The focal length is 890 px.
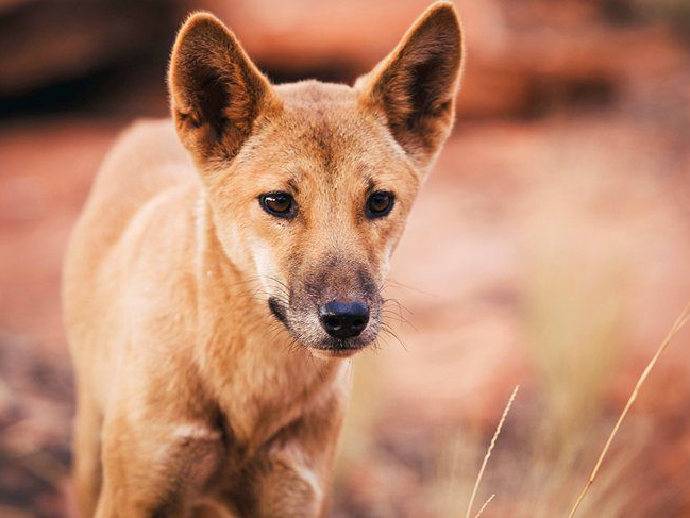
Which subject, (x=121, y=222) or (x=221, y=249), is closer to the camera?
(x=221, y=249)

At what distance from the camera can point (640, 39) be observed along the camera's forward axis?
12.1m

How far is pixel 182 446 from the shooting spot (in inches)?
116

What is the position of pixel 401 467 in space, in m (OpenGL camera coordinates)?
(0.34, -1.25, -5.32)

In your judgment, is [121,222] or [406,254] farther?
[406,254]

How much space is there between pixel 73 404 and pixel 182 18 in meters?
6.08

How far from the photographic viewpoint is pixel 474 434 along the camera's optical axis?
498 centimetres

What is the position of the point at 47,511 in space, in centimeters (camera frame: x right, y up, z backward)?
(-151, -127, -449)

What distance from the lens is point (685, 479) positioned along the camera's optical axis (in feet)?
15.4

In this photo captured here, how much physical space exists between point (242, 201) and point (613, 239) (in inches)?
168

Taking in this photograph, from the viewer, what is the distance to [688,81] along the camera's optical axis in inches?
430

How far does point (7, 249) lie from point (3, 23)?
9.14ft

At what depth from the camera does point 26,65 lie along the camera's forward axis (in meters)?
9.58

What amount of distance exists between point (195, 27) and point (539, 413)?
143 inches

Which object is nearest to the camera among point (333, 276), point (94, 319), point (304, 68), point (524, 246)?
point (333, 276)

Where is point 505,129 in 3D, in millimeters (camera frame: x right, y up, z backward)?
(1854, 1498, -10212)

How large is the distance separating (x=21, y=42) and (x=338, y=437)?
25.0 ft

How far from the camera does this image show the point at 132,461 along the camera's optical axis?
2941mm

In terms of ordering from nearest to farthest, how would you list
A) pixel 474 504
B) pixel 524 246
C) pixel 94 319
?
1. pixel 94 319
2. pixel 474 504
3. pixel 524 246

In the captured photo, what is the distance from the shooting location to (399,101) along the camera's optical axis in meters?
3.18

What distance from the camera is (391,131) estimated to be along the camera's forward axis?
3.20 meters

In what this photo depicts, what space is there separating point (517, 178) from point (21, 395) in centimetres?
546

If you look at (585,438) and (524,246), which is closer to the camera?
(585,438)
